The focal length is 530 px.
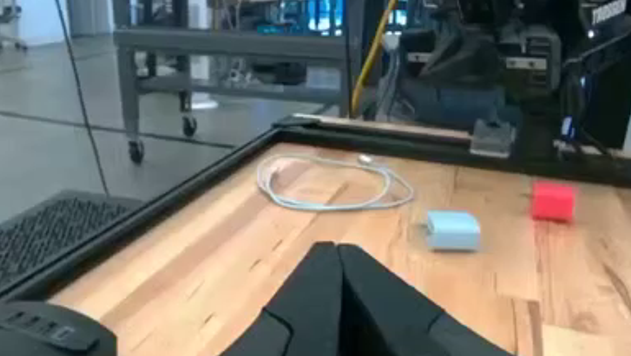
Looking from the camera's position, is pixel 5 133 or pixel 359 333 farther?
pixel 5 133

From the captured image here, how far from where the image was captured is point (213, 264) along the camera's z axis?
47.9 centimetres

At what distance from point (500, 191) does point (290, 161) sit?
0.28 metres

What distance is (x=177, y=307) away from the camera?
416mm

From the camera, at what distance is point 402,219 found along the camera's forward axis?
584mm

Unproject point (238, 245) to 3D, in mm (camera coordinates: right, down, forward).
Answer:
(-76, 66, 515)

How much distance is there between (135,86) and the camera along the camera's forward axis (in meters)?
2.89

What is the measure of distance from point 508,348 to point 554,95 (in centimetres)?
42.4

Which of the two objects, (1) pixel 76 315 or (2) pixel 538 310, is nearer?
(1) pixel 76 315

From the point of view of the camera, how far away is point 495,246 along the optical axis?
0.53 metres

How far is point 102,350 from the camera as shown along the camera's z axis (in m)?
0.33

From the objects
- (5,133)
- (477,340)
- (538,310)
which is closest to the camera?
(477,340)

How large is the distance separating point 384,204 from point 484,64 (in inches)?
7.42

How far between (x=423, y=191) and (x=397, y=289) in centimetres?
59.5

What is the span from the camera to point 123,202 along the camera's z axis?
973mm

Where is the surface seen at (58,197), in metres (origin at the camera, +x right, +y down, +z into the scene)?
(-0.489, 0.038, 0.980)

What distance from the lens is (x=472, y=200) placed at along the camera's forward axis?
0.64 m

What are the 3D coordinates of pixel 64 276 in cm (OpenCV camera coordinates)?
(-21.1, 8.3, 43.4)

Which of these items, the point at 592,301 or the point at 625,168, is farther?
the point at 625,168

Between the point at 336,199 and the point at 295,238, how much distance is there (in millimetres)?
110

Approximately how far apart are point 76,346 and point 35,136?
3.40m

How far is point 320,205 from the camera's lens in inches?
23.90

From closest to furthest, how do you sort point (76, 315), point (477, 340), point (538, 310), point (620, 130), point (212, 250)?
point (477, 340) < point (76, 315) < point (538, 310) < point (212, 250) < point (620, 130)
